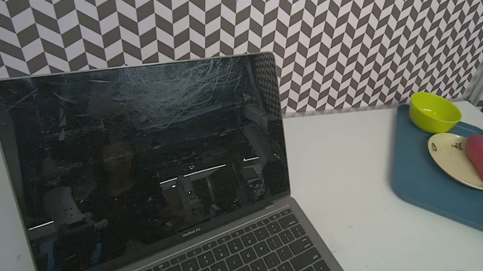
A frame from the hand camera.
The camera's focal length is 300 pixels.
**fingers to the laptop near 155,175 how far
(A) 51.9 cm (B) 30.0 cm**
B

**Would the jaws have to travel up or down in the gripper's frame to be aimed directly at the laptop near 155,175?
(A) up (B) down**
B

